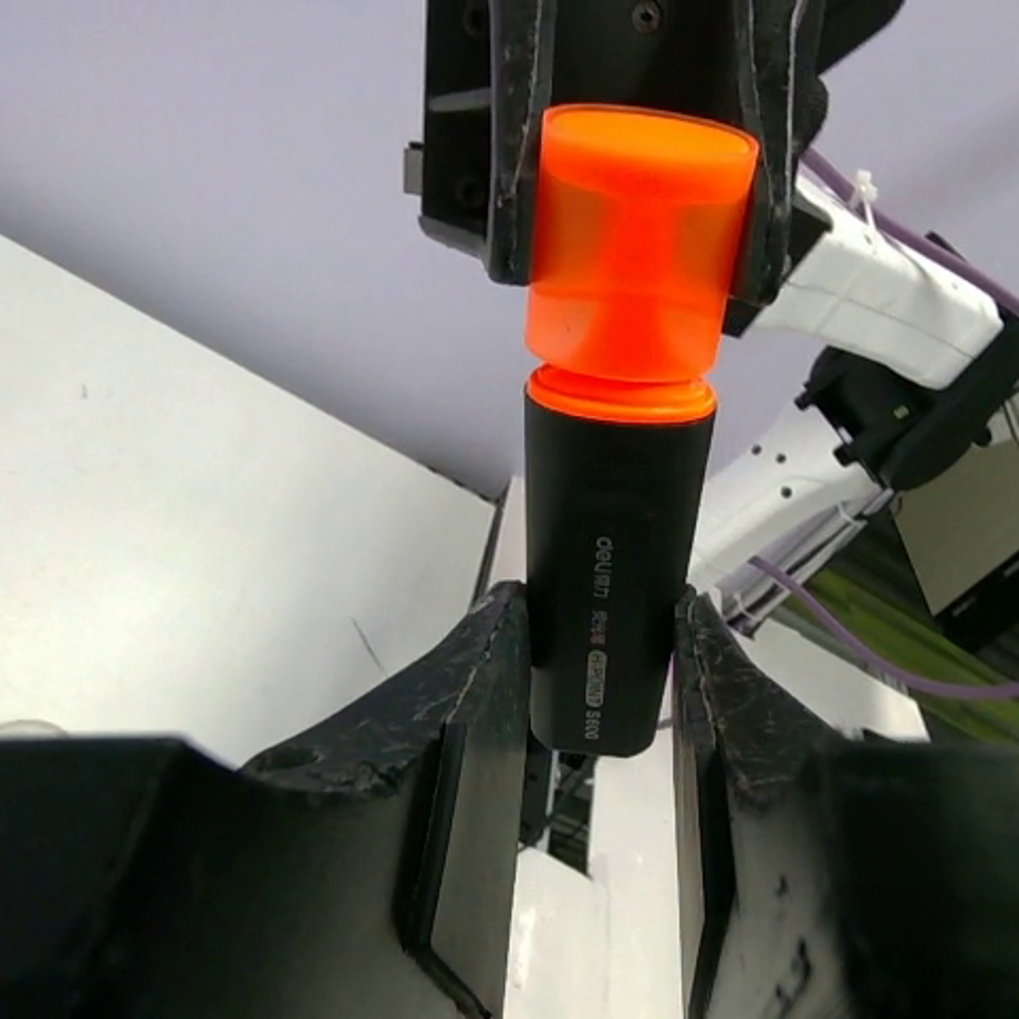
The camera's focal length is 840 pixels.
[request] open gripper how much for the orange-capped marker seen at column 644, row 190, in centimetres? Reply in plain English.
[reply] Close to 2.7 centimeters.
